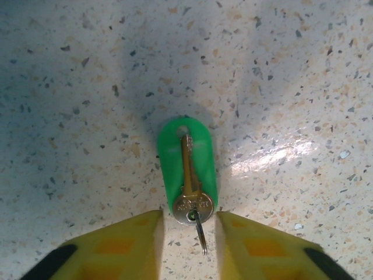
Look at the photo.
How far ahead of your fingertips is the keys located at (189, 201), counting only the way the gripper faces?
0.6cm.
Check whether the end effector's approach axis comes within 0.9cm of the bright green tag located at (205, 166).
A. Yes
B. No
B
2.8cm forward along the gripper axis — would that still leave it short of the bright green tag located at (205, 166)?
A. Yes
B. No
B
